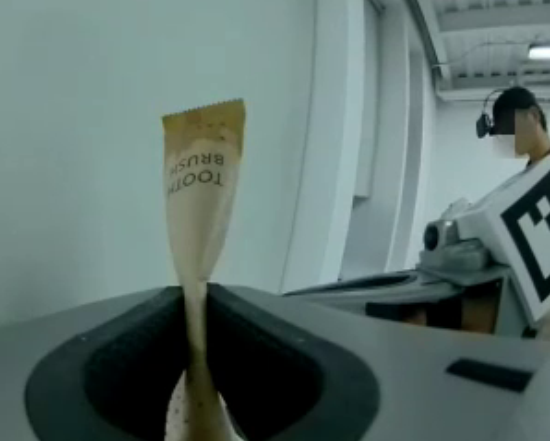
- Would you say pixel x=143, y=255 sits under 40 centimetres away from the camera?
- No.
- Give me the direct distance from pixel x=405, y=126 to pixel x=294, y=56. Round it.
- Around 114 centimetres.
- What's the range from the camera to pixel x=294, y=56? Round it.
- Around 96 centimetres.
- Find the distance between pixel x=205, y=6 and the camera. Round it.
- Around 60 centimetres.
